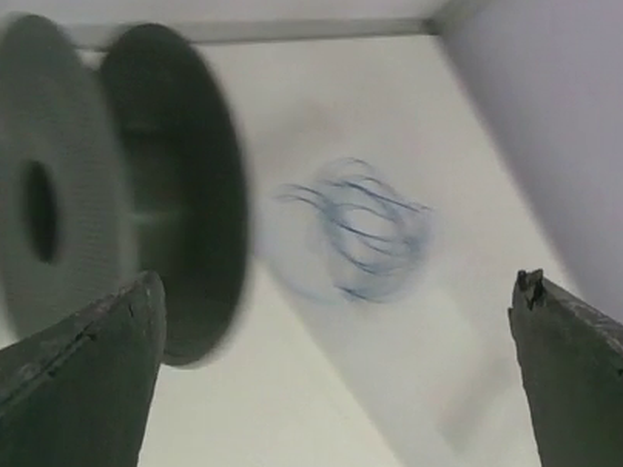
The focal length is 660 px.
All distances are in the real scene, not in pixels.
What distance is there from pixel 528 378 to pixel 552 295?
2.2cm

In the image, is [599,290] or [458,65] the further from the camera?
[458,65]

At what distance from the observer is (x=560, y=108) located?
808 mm

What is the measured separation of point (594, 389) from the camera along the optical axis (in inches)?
3.92

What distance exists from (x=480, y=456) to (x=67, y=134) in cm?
45.6

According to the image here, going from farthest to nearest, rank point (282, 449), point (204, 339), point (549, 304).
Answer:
1. point (282, 449)
2. point (204, 339)
3. point (549, 304)

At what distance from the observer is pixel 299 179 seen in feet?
1.974

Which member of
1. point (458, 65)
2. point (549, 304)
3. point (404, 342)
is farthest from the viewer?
point (458, 65)

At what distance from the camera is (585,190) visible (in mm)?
812

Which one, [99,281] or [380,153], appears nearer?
[99,281]

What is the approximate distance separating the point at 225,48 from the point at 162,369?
31.1cm

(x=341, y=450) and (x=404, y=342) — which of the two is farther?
(x=404, y=342)

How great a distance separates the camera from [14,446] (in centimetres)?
8.5

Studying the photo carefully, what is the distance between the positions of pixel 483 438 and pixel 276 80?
389 millimetres

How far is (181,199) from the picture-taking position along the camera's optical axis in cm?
36.8

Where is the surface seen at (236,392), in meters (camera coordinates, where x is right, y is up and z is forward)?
(-0.053, -0.114, 0.484)

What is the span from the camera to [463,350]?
0.636 meters

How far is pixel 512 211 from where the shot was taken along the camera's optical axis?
0.785m

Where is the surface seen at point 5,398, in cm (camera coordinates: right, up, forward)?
(-3.8, -2.0, 8.4)

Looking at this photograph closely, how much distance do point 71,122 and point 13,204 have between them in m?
0.087

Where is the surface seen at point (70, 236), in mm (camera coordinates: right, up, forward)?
(-118, -1, 332)

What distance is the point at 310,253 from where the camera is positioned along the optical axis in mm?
573

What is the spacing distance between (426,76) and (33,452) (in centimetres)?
76.4
